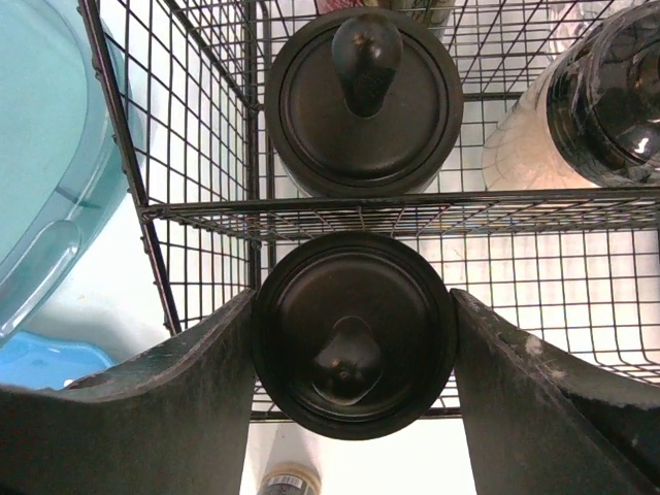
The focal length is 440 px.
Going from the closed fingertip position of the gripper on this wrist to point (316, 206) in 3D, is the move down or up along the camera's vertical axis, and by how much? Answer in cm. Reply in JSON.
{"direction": "up", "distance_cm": 3.0}

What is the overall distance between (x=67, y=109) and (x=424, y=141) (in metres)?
0.269

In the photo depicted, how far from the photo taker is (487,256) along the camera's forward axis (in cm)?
26.9

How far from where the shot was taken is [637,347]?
0.259m

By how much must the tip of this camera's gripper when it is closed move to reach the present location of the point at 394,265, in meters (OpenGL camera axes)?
(0.009, 0.013, 0.025)

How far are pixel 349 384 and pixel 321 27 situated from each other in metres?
0.104

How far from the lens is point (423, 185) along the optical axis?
0.138 metres

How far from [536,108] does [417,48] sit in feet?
0.192

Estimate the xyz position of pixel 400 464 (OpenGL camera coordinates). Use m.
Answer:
(0.044, -0.134, -0.269)

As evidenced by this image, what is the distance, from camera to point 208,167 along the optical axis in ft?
0.928

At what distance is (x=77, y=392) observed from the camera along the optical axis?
0.065 m

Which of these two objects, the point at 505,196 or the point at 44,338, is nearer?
the point at 505,196

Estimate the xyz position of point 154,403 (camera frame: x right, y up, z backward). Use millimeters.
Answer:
(-27, -24, -69)

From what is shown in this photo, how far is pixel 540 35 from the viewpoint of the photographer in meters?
0.270

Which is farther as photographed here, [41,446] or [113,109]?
[113,109]

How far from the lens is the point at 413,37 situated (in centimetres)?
13.5

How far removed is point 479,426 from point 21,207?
0.317m

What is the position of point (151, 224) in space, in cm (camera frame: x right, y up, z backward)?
(-5.3, 0.7, -13.5)

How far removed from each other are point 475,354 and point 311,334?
0.045m

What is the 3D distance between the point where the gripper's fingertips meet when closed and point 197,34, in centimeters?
11.9

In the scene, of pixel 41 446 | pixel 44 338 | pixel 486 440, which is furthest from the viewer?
pixel 44 338

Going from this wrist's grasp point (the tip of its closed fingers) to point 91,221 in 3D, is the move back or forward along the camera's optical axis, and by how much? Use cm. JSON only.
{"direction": "forward", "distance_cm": 7.4}

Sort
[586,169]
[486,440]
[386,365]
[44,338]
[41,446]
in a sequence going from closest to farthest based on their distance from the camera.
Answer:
[41,446] < [486,440] < [386,365] < [586,169] < [44,338]

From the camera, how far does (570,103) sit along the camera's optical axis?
0.452 feet

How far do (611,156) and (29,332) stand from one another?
12.30 inches

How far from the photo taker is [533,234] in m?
0.266

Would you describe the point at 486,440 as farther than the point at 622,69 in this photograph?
No
